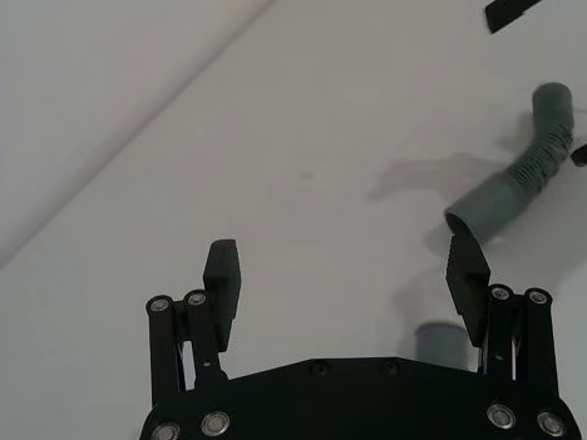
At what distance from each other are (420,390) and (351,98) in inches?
12.53

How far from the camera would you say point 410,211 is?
1.016 ft

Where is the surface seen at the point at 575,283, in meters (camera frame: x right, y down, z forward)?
(0.146, 0.033, 0.247)

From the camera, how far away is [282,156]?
1.204 feet

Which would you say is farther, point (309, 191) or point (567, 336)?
point (309, 191)

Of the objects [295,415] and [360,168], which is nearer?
[295,415]

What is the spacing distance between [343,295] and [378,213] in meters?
0.06

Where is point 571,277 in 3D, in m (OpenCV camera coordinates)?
(0.146, 0.030, 0.250)

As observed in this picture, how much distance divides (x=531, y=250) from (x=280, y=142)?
0.644ft

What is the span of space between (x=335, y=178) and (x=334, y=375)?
24.0cm

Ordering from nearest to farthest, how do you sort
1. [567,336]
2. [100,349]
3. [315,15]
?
[567,336], [100,349], [315,15]

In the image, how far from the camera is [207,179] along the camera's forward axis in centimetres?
37.2

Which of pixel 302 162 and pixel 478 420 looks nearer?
pixel 478 420

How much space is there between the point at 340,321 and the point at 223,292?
0.13 meters

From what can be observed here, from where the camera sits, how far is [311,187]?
13.42 inches

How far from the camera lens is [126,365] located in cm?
30.9

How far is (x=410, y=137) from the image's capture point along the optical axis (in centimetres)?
35.0

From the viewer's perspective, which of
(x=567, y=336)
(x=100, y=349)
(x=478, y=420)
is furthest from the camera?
(x=100, y=349)

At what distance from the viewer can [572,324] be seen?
232 mm

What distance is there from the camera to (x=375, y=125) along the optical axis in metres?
0.37

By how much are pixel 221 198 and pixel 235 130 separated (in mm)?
72

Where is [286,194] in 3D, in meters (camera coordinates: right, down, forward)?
(-0.004, -0.018, 0.341)

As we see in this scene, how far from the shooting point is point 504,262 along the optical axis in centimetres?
26.2
